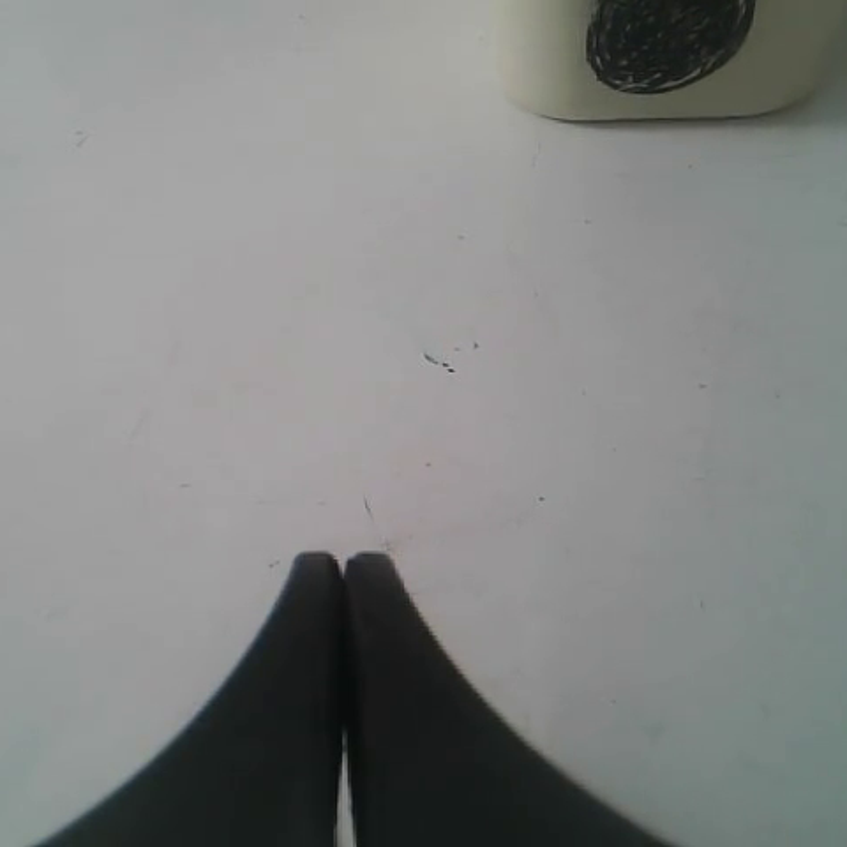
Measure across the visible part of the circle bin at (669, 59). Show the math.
Real size ≈ 14.4 cm
Edges: (500, 59), (824, 59)
Size in pixels = 824 - 500 = 324 px
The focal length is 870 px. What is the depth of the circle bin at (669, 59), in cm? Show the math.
Distance from the camera = focal length · real size / size in pixels = 870 · 14.4 / 324 = 38.7 cm
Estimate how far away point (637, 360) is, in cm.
31.6
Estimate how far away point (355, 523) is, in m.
0.276
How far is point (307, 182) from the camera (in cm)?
41.9
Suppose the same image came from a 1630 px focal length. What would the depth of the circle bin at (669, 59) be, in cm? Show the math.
Distance from the camera = focal length · real size / size in pixels = 1630 · 14.4 / 324 = 72.4 cm
